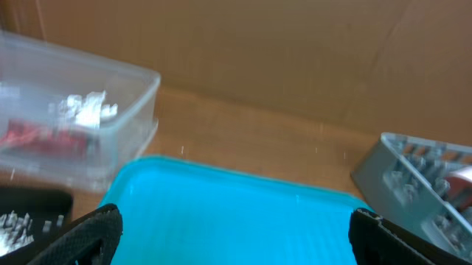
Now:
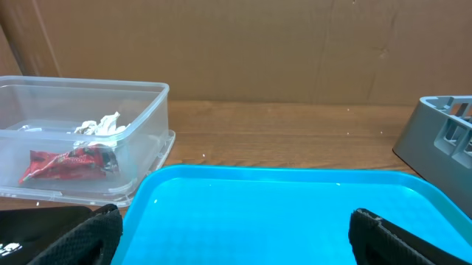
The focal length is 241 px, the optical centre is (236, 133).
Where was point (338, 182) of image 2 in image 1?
[299, 197]
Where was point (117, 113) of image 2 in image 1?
[104, 92]
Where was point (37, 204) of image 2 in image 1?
[13, 174]
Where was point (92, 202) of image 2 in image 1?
[69, 178]
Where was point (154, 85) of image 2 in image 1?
[146, 74]
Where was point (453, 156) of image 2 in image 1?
[394, 190]
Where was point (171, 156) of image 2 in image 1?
[151, 145]
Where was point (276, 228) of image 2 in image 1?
[238, 230]
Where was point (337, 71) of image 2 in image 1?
[319, 91]
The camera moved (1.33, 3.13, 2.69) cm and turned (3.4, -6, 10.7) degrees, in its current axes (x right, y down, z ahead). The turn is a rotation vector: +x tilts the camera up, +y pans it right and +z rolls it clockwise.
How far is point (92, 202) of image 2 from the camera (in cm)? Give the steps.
Match in image 1: (69, 178)
Lens distortion: small
With the camera's turn undone = (69, 178) rotated by (-3.4, 6, -10.7) degrees = (113, 216)
Parallax in x = 113 - 92 = 21 px
Pixels from centre = 113 - 236 = -123 px
Depth = (focal length * move right - pixels from centre * move ahead) / parallax = (241 * 1.33 - (-123) * 2.69) / 21 = (320.53 - (-330.87)) / 21 = 651.4 / 21 = 31.0 cm
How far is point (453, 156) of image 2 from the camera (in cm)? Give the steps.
Match in image 1: (394, 190)
Lens distortion: small
With the camera's turn undone = (394, 190) rotated by (-3.4, 6, -10.7) degrees = (446, 175)
Parallax in y = 175 - 156 = 19 px
Pixels from centre = 175 - 133 = 42 px
Depth = (focal length * move down - pixels from centre * move ahead) / parallax = (241 * 3.13 - 42 * 2.69) / 19 = (754.33 - 112.98) / 19 = 641.35 / 19 = 33.8 cm
